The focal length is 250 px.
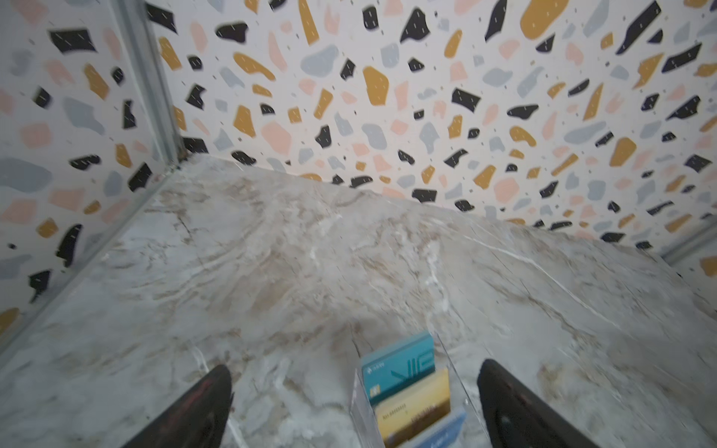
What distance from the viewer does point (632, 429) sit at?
1.057ft

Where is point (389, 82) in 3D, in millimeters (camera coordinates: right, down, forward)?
(61, -242, 426)

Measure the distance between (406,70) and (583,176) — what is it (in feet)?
1.42

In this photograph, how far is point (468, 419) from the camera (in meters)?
0.29

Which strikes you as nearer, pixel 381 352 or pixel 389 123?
pixel 381 352

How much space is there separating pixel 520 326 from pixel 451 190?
0.29 m

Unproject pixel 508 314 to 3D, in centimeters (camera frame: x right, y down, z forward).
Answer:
(24.6, 11.7, 40.1)

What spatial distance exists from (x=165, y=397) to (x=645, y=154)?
841 mm

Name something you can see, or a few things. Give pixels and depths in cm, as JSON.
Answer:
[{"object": "card holder", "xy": [363, 411], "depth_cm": 23.5}]

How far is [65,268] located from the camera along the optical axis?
0.34 m

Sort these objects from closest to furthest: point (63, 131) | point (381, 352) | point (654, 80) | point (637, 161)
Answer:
point (381, 352) < point (63, 131) < point (654, 80) < point (637, 161)

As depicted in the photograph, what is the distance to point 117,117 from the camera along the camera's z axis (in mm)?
386

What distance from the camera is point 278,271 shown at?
14.21 inches

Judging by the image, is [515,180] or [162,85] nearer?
[162,85]

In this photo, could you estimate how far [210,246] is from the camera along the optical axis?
1.195 feet

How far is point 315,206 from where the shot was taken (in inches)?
18.41

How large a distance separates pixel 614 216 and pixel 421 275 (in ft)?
1.77

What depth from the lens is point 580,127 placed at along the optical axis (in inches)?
18.29
